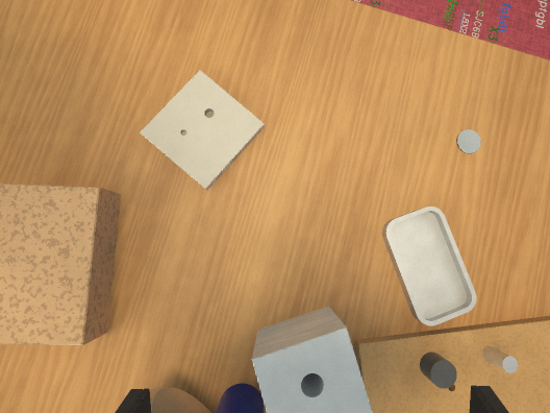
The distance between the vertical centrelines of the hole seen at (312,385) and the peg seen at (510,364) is 138 millimeters.
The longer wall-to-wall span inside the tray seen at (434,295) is 77 millimeters.
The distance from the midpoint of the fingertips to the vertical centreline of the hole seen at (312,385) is 34 millimeters.
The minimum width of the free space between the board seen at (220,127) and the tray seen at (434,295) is 123 millimeters.
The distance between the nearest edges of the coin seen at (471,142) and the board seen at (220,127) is 158 millimeters.
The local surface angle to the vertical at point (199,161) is 90 degrees.
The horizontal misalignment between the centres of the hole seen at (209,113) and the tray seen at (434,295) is 205 millimeters.
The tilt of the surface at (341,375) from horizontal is 0 degrees.
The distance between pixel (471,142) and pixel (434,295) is 128 millimeters.
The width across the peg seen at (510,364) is 11 millimeters.
